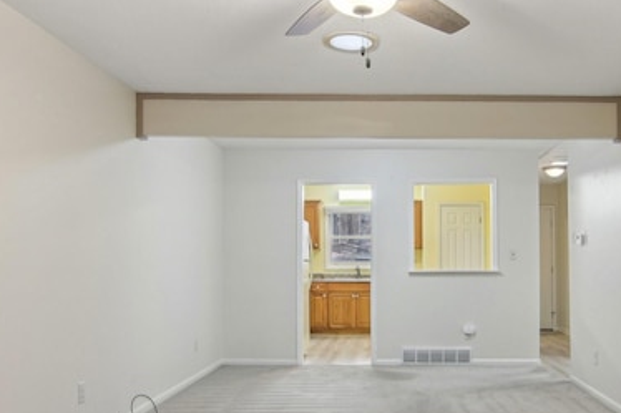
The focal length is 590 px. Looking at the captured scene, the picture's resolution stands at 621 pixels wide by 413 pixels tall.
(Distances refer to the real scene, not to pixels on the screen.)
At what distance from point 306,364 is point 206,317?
118 centimetres

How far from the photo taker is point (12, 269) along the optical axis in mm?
3085

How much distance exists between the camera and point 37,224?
3.29 metres

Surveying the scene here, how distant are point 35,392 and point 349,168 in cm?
398

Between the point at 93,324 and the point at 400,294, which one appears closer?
the point at 93,324

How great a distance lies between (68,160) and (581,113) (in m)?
3.48

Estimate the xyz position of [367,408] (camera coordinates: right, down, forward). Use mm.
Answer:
(438, 1533, 4397)

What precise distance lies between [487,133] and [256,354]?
362 centimetres

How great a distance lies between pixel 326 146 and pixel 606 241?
3128 millimetres

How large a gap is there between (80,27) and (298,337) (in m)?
4.05

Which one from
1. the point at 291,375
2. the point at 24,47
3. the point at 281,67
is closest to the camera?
the point at 24,47

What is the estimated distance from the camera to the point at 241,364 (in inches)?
255

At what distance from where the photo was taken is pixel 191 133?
4.55 m

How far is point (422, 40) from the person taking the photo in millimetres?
3196

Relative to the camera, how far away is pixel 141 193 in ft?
15.1

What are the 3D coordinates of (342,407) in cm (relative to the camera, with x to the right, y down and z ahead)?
(26, 154, 449)

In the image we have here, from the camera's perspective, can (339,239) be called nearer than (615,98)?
No

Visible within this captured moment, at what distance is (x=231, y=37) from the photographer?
130 inches

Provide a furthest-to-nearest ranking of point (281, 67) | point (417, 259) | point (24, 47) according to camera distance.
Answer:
point (417, 259)
point (281, 67)
point (24, 47)

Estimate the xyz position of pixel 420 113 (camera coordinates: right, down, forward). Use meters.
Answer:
(0.83, -0.69, 4.35)

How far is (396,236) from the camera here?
20.9 ft

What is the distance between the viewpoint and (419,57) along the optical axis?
137 inches

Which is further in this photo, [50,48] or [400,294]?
[400,294]
